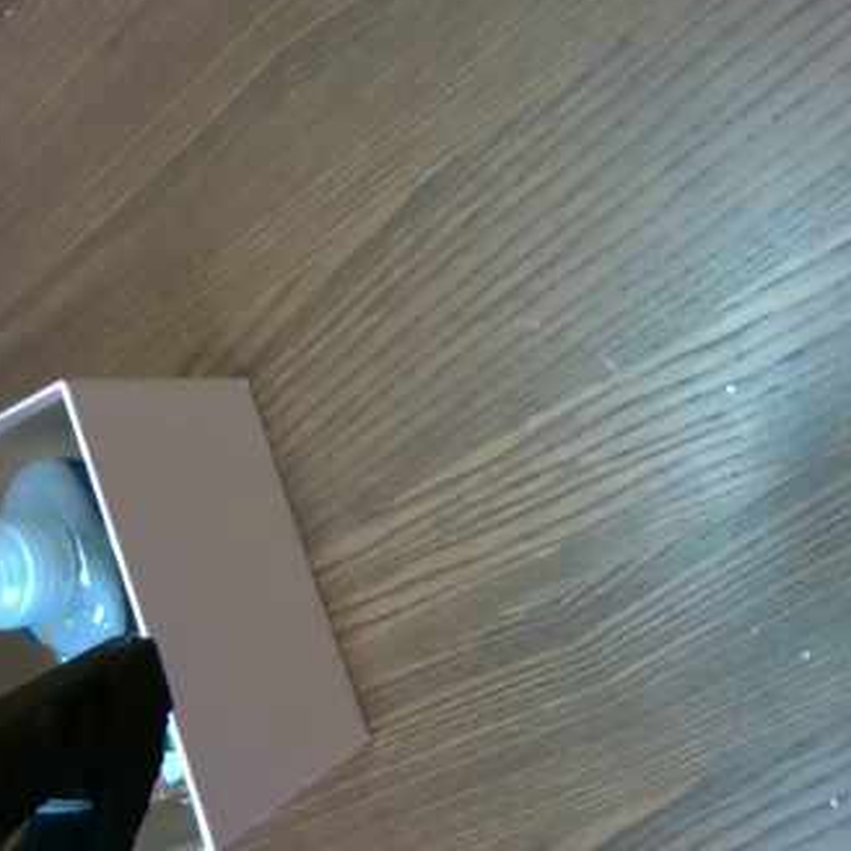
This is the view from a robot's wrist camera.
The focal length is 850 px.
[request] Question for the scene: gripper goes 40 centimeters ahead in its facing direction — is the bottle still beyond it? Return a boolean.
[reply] false
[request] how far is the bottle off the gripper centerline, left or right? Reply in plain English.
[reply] The off-center distance of the bottle from the gripper centerline is 19.2 centimeters left.
